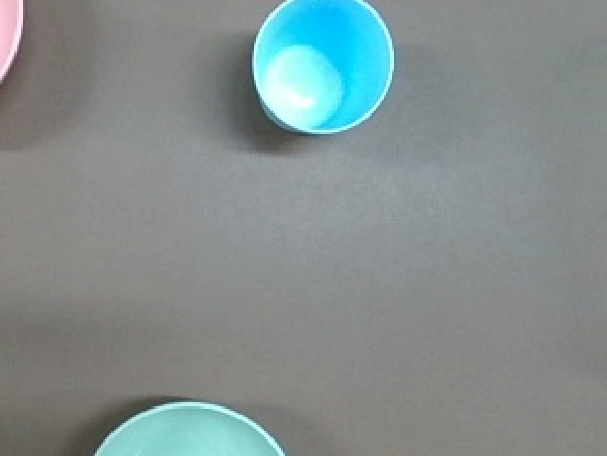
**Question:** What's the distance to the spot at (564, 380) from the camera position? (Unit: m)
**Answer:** roughly 0.556 metres

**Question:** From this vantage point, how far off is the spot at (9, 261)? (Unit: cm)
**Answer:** roughly 50.3 centimetres

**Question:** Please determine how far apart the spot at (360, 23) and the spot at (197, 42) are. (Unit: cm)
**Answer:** roughly 10.9 centimetres

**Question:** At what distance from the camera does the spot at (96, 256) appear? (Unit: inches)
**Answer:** roughly 20.1 inches

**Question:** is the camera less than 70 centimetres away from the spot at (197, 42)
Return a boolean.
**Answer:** true

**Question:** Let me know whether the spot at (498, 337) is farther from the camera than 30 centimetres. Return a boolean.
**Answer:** true

